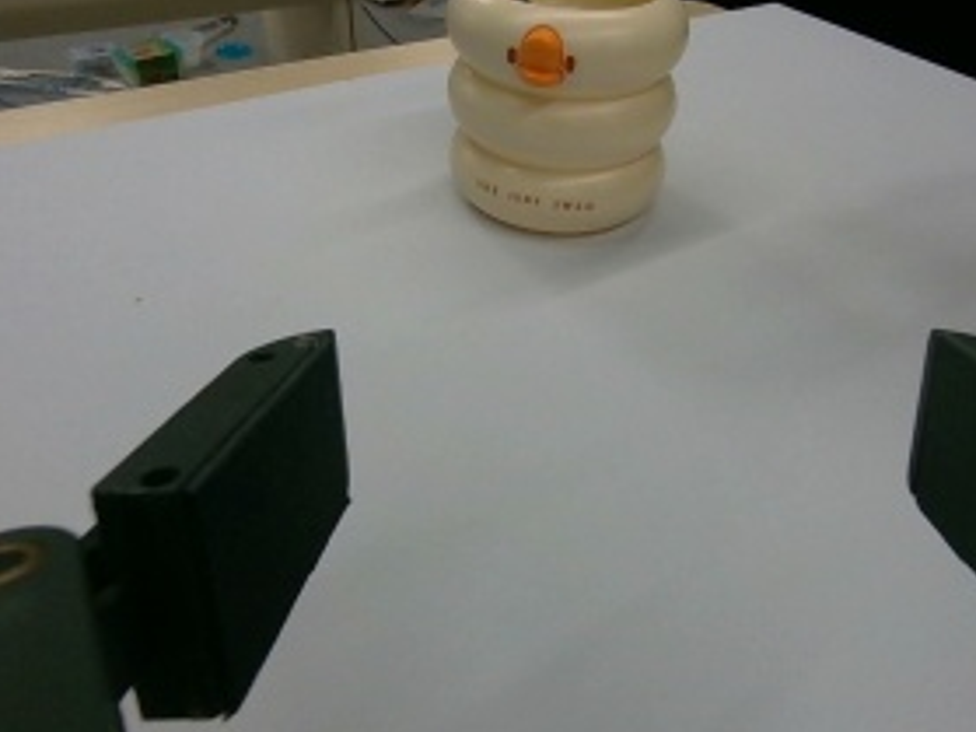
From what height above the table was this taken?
around 18.9 centimetres
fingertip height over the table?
around 11.4 centimetres
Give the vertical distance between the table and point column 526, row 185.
around 2.8 centimetres
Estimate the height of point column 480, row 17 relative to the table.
around 9.3 centimetres
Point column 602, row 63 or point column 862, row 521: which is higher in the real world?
point column 602, row 63
